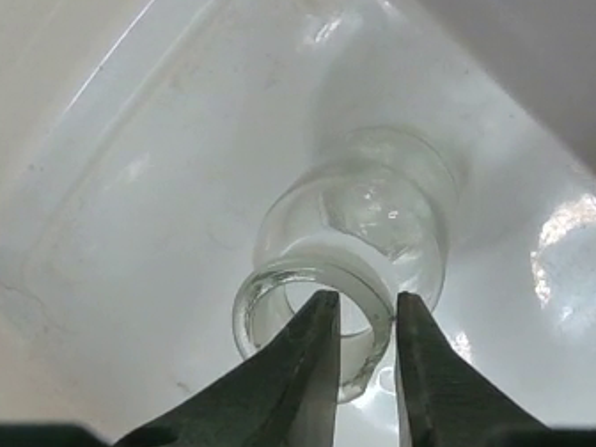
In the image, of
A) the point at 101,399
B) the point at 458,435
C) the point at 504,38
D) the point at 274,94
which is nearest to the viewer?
the point at 458,435

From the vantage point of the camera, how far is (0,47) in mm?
234

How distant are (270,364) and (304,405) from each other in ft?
0.047

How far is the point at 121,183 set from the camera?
0.237m

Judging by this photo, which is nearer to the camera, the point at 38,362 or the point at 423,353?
the point at 423,353

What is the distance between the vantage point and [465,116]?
0.198m

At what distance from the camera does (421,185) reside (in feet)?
0.674

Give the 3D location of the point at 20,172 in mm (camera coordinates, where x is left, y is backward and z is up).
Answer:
(92, -246, 17)

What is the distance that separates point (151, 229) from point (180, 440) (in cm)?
17.0

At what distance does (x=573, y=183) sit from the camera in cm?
19.5

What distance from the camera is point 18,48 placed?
0.762ft

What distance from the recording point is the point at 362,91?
0.205 m

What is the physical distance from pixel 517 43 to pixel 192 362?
153mm

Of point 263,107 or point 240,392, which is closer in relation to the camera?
point 240,392

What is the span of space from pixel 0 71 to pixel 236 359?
122 mm

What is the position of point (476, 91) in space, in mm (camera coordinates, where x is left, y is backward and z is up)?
(-52, -195, 38)

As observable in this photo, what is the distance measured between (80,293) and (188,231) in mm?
49

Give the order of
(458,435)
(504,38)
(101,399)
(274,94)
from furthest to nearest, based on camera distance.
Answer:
(101,399), (274,94), (504,38), (458,435)

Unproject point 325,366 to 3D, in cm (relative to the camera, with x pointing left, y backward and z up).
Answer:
(-0.5, -11.6, -2.4)

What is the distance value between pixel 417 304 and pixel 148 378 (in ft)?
0.498

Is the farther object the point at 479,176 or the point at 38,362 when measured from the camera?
the point at 38,362

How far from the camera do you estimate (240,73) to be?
0.214m

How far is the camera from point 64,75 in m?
0.230
